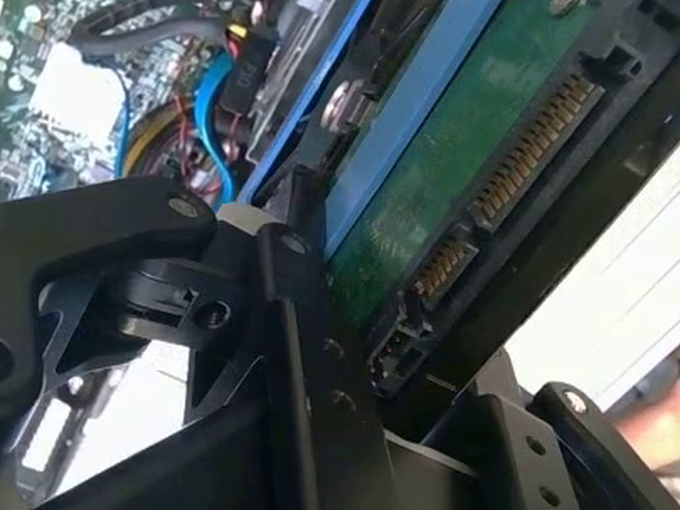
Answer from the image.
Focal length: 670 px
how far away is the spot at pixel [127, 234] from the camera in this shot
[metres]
0.096 m
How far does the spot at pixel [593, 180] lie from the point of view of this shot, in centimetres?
9.3 cm
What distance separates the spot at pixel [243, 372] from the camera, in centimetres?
9.9 cm
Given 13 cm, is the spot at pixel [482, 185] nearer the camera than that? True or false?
True
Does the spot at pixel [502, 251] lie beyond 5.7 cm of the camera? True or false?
True
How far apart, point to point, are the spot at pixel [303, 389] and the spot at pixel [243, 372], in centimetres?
2.1 cm
